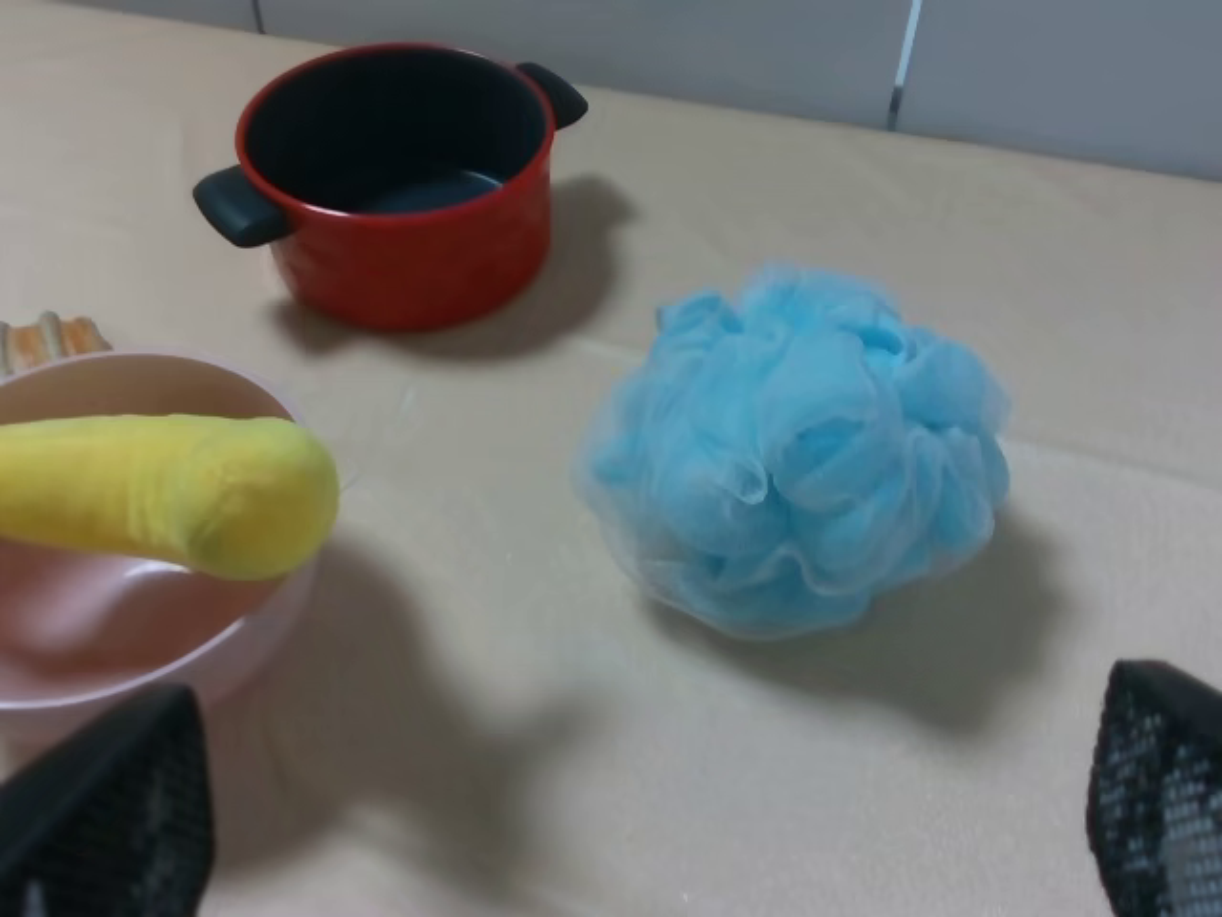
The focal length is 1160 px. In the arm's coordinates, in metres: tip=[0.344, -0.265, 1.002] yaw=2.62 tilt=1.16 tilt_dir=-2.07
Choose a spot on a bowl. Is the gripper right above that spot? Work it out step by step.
Bowl: at (96, 631)
Spot straight below the gripper: below the image
Error right in the image ≈ -0.195 m
Error up in the image ≈ 0.197 m
Image right, in the arm's axes = (cos(yaw), sin(yaw)) = (cos(2.62), sin(2.62)) = (-0.867, 0.498)
Image up, in the arm's axes = (-sin(yaw), cos(yaw)) = (-0.498, -0.867)
Move = error right × image right + error up × image up = -0.195 × (-0.867, 0.498) + 0.197 × (-0.498, -0.867) = (0.071, -0.268) m
Target = tip + move = (0.344, -0.265) + (0.071, -0.268) = (0.415, -0.533) m
Distance to move = √(0.071² + (-0.268)²) = 0.277 m
Lined up (within 0.02 m)? 0.277 ≥ 0.02, so no
